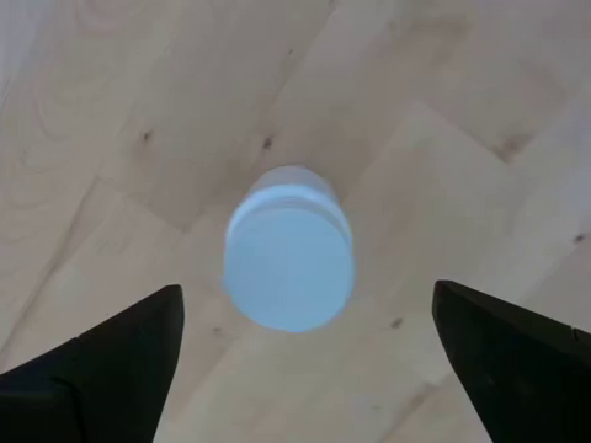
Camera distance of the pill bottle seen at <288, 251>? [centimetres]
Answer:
Roughly 10.7 centimetres.
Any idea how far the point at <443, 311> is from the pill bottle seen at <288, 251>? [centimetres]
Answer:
Roughly 4.2 centimetres.
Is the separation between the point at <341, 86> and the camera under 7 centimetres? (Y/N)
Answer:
N.
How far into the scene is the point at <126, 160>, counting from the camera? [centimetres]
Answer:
Roughly 17.6 centimetres.
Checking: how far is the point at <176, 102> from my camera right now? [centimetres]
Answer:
Roughly 17.0 centimetres.
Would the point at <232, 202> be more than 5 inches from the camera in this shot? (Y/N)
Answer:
Y.
